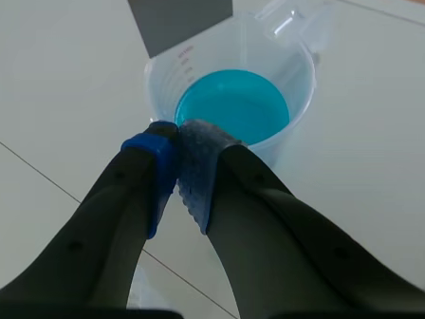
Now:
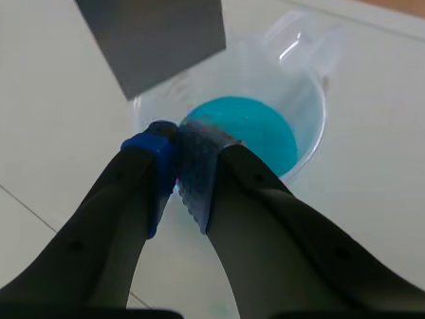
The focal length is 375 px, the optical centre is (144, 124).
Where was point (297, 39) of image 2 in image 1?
[291, 16]
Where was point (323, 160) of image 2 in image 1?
[312, 128]
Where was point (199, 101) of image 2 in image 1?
[201, 73]
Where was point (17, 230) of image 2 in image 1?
[31, 193]
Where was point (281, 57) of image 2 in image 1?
[276, 32]
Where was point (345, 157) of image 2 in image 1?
[333, 125]
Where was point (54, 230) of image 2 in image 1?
[66, 192]
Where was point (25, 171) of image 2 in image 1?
[37, 140]
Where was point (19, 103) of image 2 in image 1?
[29, 76]
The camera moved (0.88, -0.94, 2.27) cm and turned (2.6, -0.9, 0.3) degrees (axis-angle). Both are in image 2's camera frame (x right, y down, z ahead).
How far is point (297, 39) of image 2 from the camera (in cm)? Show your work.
Match in image 1: (291, 16)
Lens distortion: small
Corrected for the turn = (291, 16) rotated by (-2.6, 0.9, -0.3) degrees = (296, 33)
Disparity in y = 33 − 39 = -6 px, too small to triangulate
Estimated depth ≈ 20.3 cm
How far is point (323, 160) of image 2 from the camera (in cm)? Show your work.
Match in image 1: (312, 128)
Lens distortion: small
Corrected for the turn = (312, 128) rotated by (-2.6, 0.9, -0.3) degrees = (319, 144)
Disparity in y = 144 − 160 = -16 px
Pixels from centre = 144 − 124 = 20 px
Depth = (focal length × move down − pixels from centre × move ahead) / disparity = (375 × (-0.94) − 20 × 2.27) / (-16) = (-352.5 − 45.4) / (-16) = -397.9 / (-16) = 24.9 cm
